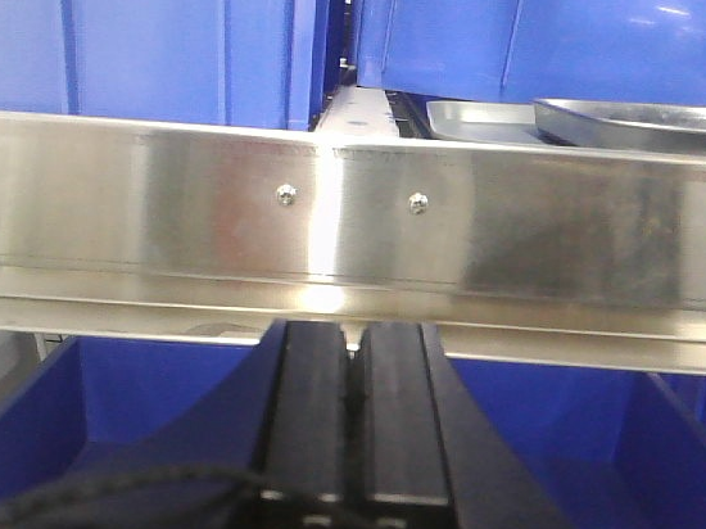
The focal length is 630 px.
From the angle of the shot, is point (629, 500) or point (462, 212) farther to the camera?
point (629, 500)

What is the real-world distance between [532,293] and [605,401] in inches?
27.33

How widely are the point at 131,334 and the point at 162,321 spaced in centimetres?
1.5

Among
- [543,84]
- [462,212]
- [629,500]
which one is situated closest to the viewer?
[462,212]

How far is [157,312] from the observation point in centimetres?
28.2

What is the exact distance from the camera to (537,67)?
497mm

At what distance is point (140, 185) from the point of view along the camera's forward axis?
0.855ft

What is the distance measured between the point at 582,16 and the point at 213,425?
0.489 metres

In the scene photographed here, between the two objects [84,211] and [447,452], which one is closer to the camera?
[447,452]

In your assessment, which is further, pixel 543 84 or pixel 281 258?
pixel 543 84

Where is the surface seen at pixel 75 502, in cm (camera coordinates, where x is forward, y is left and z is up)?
(6.2, 2.7, -2.3)

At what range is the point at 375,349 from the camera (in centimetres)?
10.6

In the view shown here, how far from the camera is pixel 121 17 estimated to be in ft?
0.931

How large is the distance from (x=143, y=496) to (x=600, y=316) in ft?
0.813

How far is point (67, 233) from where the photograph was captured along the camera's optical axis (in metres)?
0.267

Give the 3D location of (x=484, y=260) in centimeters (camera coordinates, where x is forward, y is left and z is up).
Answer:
(26.8, -5.5, 0.2)

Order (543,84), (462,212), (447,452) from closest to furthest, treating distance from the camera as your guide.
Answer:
(447,452) → (462,212) → (543,84)

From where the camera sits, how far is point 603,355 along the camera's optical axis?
0.285m

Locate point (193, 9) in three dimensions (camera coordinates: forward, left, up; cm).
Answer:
(28.3, 7.3, 11.7)

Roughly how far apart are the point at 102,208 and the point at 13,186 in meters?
0.038

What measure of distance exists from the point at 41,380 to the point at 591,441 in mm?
726

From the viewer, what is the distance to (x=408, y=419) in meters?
0.089

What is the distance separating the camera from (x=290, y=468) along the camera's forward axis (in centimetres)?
7.8
